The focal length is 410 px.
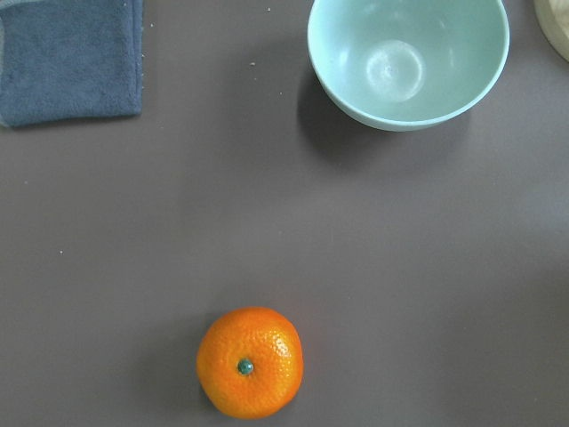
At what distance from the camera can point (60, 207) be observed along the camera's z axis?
0.34 metres

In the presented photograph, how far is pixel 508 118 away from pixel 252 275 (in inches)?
9.24

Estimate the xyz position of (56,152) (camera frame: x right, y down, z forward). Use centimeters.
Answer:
(-19.3, -5.0, 34.5)

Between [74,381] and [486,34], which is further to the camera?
[74,381]

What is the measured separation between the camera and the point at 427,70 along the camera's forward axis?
0.32 metres

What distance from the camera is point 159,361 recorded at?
312 millimetres

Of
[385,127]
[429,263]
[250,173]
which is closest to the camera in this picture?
[385,127]

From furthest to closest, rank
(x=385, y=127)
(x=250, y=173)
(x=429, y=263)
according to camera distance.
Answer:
(x=250, y=173) → (x=429, y=263) → (x=385, y=127)

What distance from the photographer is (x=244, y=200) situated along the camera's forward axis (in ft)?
1.07

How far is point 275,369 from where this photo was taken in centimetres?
25.5

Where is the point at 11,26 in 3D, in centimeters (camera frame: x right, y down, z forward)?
(-23.8, -16.1, 35.4)

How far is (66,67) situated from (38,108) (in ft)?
0.14

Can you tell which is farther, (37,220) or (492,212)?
(37,220)

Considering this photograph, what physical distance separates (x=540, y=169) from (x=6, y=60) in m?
0.45

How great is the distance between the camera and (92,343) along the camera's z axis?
318mm

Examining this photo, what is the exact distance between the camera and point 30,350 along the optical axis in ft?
1.05

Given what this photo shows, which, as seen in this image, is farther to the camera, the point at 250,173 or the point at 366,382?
the point at 250,173

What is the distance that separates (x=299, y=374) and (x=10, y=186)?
0.924ft

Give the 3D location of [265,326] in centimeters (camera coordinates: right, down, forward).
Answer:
(-1.3, 7.4, 26.5)

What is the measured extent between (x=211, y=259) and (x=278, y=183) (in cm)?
8.0

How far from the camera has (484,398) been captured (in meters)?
0.29

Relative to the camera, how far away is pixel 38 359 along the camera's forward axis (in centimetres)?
31.9

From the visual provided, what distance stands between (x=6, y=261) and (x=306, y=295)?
245 mm
